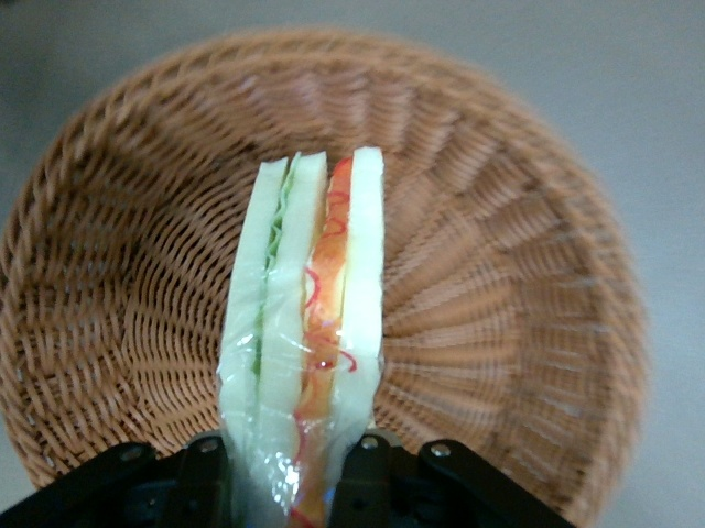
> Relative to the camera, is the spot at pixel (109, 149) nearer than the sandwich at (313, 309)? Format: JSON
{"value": false}
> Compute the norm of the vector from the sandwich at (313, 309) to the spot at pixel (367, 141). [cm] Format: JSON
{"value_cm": 11.3}
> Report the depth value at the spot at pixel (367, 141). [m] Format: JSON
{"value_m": 0.206}
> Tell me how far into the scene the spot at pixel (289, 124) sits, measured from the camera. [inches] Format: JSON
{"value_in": 7.9}
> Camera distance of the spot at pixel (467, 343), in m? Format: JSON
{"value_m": 0.222}
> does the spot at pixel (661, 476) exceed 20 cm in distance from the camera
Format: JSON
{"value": true}
